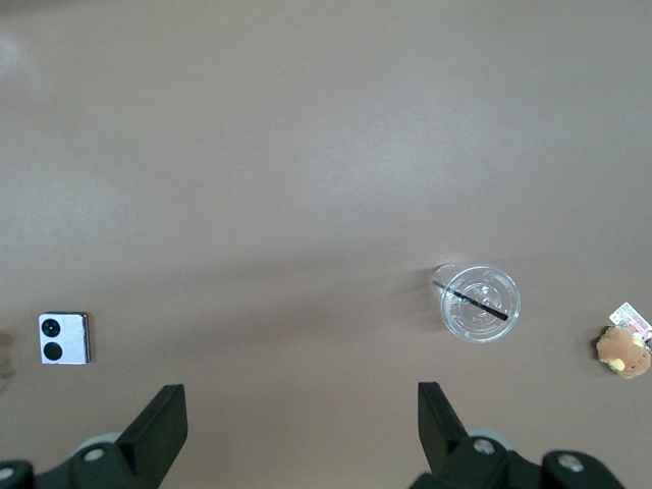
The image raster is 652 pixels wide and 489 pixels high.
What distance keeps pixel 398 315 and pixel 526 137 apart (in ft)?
1.094

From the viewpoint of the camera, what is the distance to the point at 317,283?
63.0cm

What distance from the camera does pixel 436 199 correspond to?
1.987ft

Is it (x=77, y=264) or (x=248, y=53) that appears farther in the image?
(x=77, y=264)

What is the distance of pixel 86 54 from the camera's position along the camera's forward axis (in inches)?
23.82

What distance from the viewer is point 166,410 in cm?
13.2

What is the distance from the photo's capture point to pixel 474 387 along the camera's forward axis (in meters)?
0.637

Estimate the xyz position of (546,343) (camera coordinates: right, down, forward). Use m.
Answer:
(0.347, 0.156, 0.623)

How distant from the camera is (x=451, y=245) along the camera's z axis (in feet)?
2.010

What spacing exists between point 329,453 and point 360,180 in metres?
0.457

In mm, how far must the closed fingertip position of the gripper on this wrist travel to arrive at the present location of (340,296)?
468

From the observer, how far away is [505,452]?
0.102 metres

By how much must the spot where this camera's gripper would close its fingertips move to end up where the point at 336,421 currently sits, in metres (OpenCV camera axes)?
(0.025, 0.232, 0.491)

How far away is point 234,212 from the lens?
623 millimetres

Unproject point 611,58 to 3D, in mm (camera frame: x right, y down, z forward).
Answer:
(412, -273, 569)

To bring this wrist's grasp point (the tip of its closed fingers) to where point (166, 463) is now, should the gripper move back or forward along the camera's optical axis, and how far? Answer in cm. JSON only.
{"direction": "back", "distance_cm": 3.4}

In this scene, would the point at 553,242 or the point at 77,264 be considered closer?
the point at 553,242

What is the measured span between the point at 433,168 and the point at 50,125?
607mm

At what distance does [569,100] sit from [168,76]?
1.989 feet

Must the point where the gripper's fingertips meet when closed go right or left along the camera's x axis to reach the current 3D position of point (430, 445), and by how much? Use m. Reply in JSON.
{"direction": "right", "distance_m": 0.045}

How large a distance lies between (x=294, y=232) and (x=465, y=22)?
1.313 ft

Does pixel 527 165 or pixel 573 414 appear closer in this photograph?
pixel 527 165

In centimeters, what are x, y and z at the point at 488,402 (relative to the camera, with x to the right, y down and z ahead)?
(26.1, 25.6, 63.9)

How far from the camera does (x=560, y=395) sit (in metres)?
0.631

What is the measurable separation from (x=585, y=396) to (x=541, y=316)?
15.4 cm
